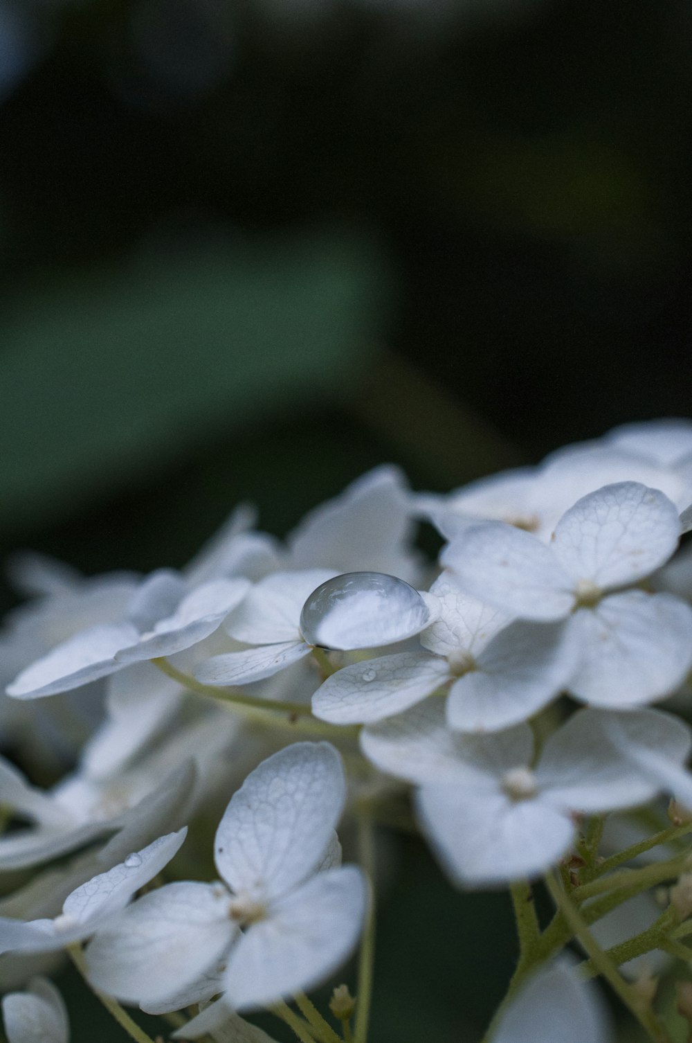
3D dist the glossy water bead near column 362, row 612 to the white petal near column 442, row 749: 1.2 cm.
